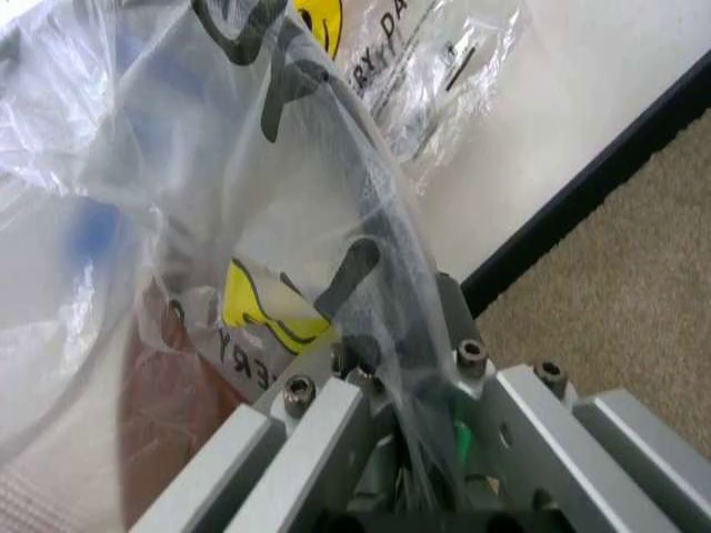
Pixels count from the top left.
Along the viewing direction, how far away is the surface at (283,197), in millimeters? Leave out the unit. 108
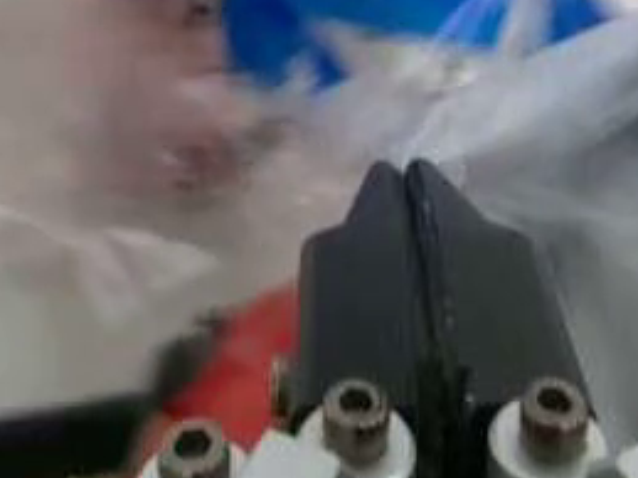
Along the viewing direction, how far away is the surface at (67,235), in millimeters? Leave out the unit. 363
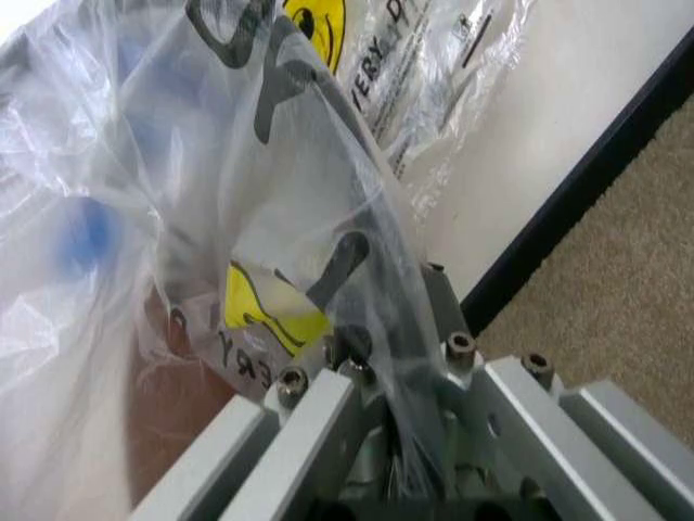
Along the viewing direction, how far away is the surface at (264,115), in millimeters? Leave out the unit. 100
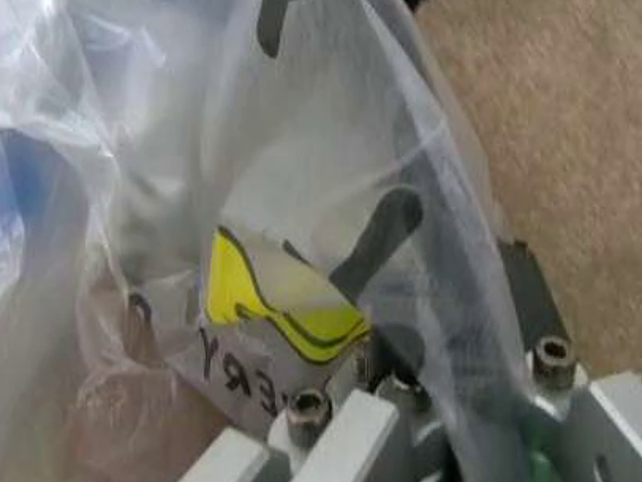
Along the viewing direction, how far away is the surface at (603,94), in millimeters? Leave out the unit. 350
